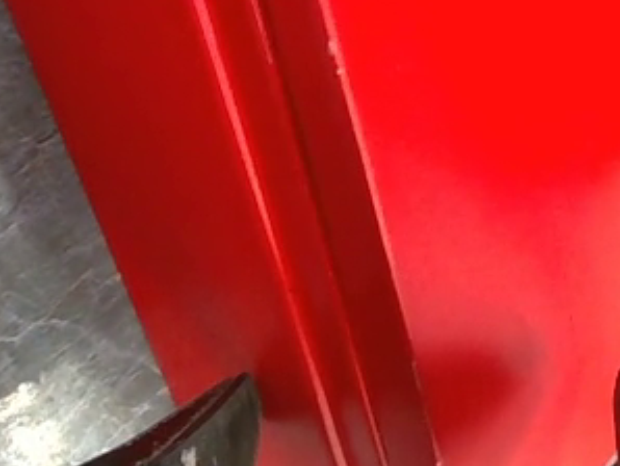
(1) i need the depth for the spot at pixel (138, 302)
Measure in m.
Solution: about 0.170 meters
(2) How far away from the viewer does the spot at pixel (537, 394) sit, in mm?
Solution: about 147 millimeters
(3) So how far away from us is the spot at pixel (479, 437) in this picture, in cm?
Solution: about 13.5 centimeters
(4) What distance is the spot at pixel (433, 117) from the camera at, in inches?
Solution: about 4.6 inches
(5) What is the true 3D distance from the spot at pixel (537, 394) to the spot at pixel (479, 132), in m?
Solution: about 0.054 meters
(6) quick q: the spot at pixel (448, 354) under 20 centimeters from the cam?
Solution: yes
